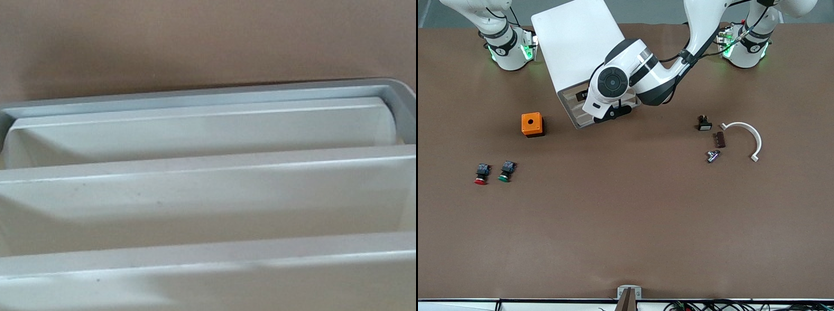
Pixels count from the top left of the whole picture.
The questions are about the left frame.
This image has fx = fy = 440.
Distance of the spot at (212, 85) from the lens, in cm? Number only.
31.0
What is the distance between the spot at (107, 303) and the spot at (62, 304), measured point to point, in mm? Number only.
20
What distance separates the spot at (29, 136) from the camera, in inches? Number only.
11.8
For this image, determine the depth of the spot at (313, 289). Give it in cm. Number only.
18.4
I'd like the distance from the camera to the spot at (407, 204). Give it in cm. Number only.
23.8
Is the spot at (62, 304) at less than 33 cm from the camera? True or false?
True
